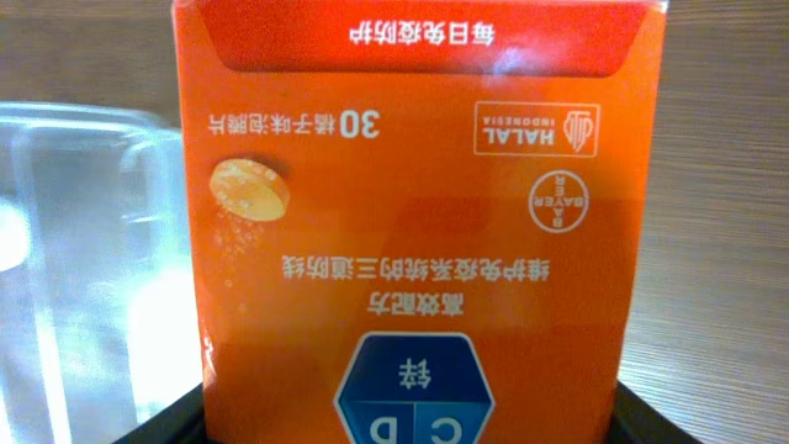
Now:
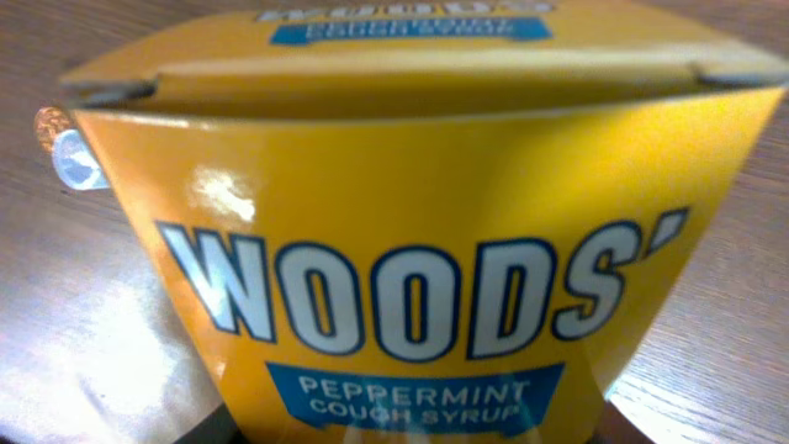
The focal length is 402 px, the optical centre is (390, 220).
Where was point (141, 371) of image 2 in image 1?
out of view
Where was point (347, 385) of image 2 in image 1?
moved
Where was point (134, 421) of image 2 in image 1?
out of view
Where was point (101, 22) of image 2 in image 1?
out of view
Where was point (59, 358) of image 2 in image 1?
out of view
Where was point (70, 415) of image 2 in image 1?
out of view
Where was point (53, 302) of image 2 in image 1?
out of view
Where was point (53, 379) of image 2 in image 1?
out of view
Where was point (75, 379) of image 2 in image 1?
out of view
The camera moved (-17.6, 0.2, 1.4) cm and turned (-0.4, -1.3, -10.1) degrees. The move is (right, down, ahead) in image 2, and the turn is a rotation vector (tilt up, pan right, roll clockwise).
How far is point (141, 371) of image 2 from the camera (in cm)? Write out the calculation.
In image 1: out of view, so can't triangulate
Depth ≈ 40.1 cm
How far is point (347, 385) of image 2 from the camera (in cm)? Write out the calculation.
In image 1: it moved, so can't triangulate
Depth ≈ 5.7 cm
